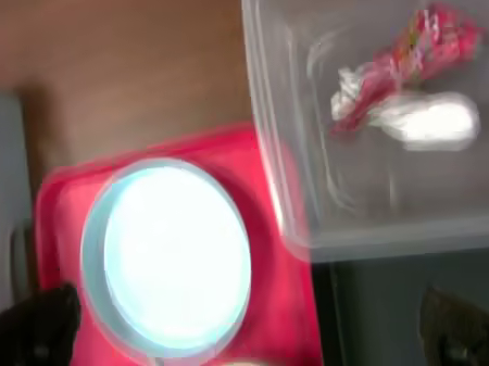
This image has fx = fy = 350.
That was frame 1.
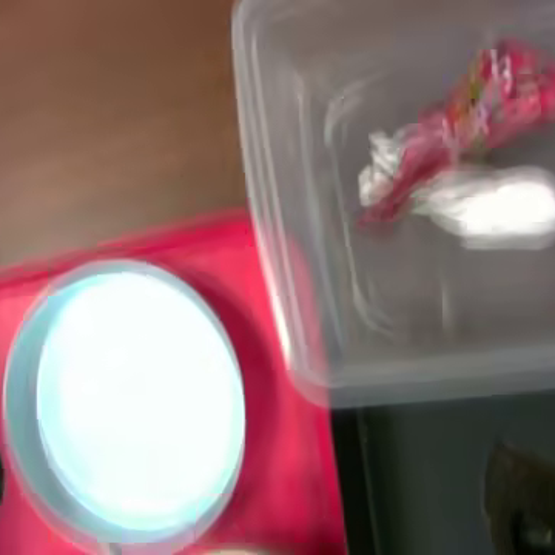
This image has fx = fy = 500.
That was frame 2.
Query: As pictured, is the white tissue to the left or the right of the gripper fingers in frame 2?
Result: right
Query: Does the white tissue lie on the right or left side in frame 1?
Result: right
